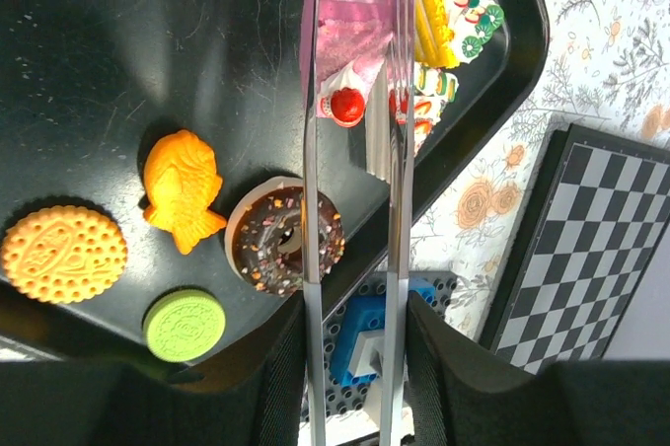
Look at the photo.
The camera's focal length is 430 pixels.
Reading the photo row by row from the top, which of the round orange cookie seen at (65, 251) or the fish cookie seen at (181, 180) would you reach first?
The fish cookie.
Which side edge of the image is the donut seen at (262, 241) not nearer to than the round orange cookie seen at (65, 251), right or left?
Left.
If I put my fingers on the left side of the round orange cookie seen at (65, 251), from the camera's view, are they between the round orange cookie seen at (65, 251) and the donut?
No.
